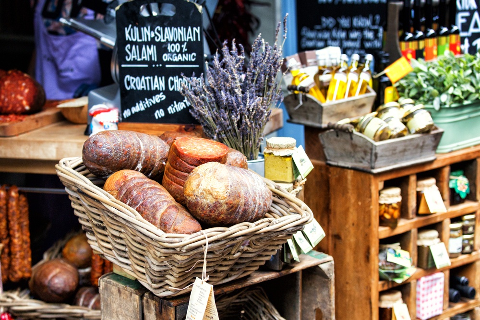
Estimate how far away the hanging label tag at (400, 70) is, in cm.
214.8
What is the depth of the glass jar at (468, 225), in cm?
224.2
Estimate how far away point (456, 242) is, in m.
2.184
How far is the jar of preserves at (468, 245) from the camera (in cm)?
224.6
